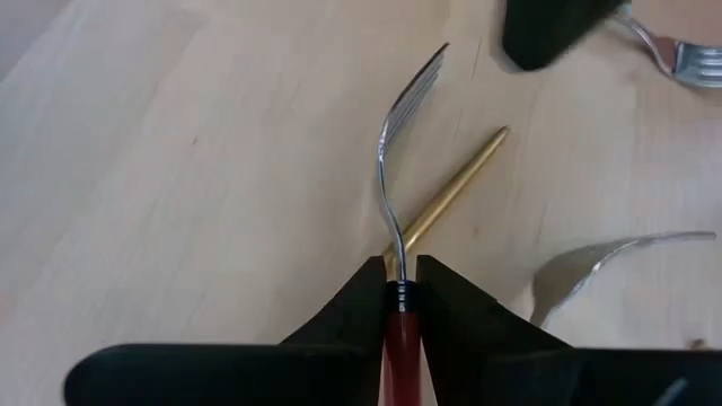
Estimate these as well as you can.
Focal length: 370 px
Q: How far back from the lens is the gold utensil at (451, 192)?
a) 131 millimetres b) 88 millimetres
A: a) 131 millimetres
Q: What's the z-distance of the spot at (421, 65) from the camera?
a) 321 millimetres b) 147 millimetres
A: b) 147 millimetres
Q: Which one is farther, camera-wise: the spot at (90, 128) or the spot at (481, 353)?
a) the spot at (90, 128) b) the spot at (481, 353)
A: a) the spot at (90, 128)
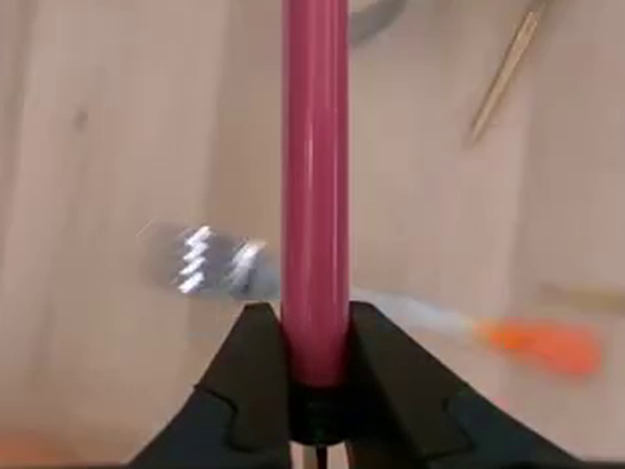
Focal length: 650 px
Q: How far back from the lens is the spot at (53, 141)?
a) 125 millimetres b) 301 millimetres c) 194 millimetres
A: b) 301 millimetres
Q: What's the z-distance of the spot at (221, 385) from the camera?
a) 186 millimetres b) 118 millimetres c) 75 millimetres
A: c) 75 millimetres
Q: Which one is farther, camera-wise: the pink fork at (313, 125) or the spot at (149, 79)?
a) the spot at (149, 79) b) the pink fork at (313, 125)
A: a) the spot at (149, 79)
